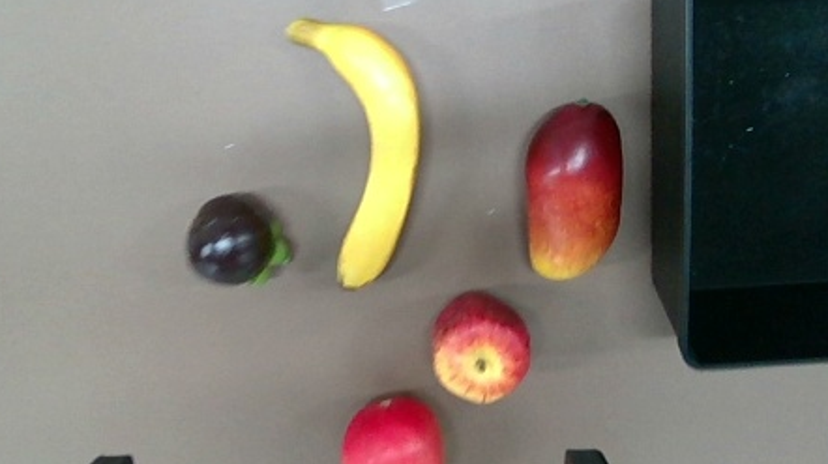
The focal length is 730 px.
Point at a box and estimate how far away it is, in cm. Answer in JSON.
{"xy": [821, 103], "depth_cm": 49.1}
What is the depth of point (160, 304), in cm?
55.6
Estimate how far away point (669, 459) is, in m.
0.570
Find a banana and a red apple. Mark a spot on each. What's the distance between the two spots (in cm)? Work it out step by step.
Banana: pixel (371, 66), depth: about 46.6 cm
Red apple: pixel (392, 448), depth: about 51.4 cm
Offset across the image: about 26.3 cm
Depth offset = 51.4 - 46.6 = 4.8 cm
Total distance = sqrt(offset across the image^2 + depth offset^2) = sqrt(26.3^2 + 4.8^2) = 26.7 cm
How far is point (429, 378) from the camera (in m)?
0.562
